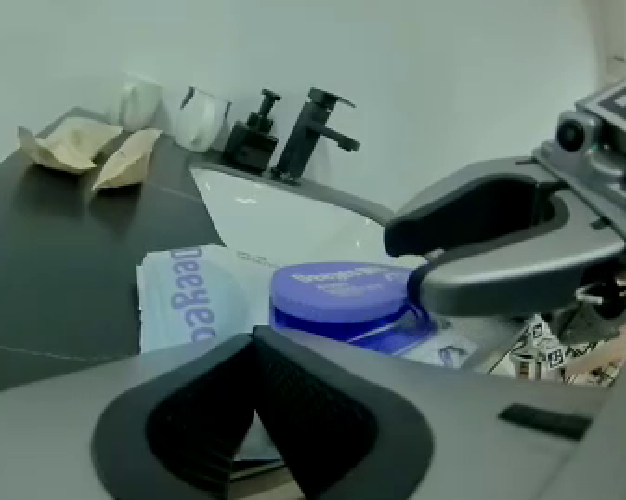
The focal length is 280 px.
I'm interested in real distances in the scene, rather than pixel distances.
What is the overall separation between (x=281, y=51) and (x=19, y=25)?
43.1 centimetres

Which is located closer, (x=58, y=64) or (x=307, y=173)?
(x=58, y=64)

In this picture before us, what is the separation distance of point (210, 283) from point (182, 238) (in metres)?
0.083

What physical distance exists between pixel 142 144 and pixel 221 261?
0.205 m

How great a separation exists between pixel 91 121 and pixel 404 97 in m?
0.671

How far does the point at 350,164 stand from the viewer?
66.4 cm

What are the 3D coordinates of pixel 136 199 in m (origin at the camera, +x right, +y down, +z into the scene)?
(-0.140, -0.037, 0.193)

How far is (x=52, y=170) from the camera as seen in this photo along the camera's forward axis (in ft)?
0.500

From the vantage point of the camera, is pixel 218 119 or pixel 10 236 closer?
pixel 10 236

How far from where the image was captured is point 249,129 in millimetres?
425

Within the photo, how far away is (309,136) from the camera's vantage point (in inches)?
19.17

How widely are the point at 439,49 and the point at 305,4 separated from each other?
0.410m

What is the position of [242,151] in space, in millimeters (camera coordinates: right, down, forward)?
(-115, -164, 436)

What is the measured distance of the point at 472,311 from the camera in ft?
0.372

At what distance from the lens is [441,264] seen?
4.59 inches

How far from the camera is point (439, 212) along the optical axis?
0.157 meters

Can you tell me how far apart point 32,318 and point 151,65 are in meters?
0.416

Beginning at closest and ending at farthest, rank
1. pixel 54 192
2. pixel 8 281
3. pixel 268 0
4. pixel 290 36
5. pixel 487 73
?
1. pixel 8 281
2. pixel 54 192
3. pixel 268 0
4. pixel 290 36
5. pixel 487 73

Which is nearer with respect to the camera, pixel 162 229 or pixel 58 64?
pixel 162 229

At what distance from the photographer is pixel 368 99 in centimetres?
58.1

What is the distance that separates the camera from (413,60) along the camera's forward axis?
582mm

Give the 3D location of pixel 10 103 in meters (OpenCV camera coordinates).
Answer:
(-0.438, -0.203, 0.223)

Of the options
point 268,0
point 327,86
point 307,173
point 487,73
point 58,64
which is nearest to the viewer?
point 58,64
